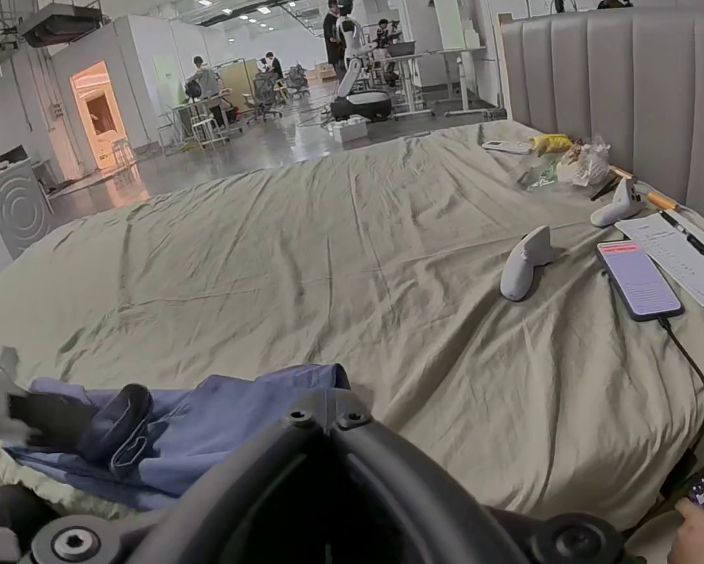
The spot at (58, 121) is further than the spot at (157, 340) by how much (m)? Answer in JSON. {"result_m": 4.95}
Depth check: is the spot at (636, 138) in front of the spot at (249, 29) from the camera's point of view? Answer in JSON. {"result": true}
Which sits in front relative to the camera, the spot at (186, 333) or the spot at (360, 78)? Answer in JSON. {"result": "spot at (186, 333)"}
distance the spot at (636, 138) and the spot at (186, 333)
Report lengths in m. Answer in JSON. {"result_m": 0.90}
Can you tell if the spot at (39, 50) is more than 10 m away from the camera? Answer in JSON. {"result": false}
